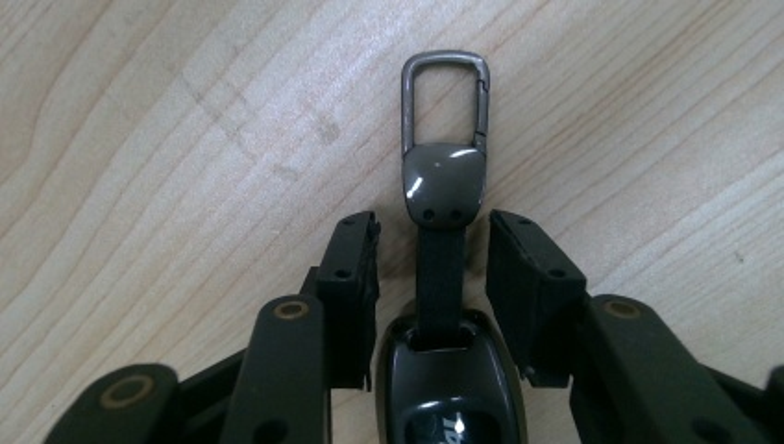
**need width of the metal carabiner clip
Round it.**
2 cm

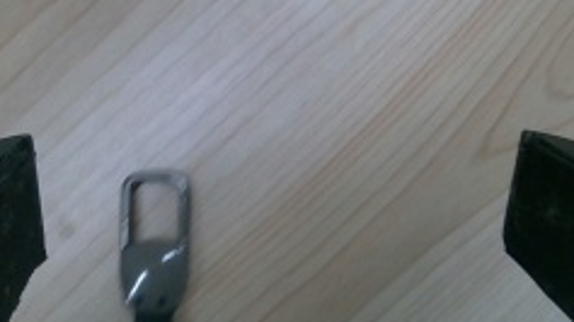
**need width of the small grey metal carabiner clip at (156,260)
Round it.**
2 cm

